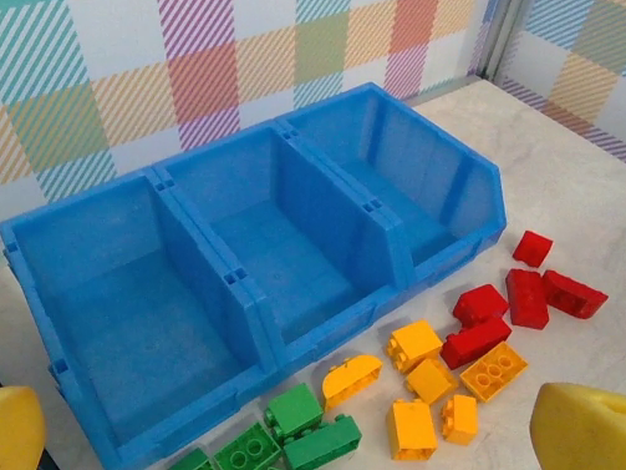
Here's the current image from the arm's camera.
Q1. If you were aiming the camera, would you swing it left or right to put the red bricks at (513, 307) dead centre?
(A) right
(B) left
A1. A

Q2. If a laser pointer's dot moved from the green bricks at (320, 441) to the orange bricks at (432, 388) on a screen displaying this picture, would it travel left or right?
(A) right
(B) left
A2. A

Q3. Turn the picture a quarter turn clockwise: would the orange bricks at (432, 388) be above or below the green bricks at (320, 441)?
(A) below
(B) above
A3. A

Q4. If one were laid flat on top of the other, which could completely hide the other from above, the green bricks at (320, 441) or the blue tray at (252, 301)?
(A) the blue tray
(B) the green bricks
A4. A

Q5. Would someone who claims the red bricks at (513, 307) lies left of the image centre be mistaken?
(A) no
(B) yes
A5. B

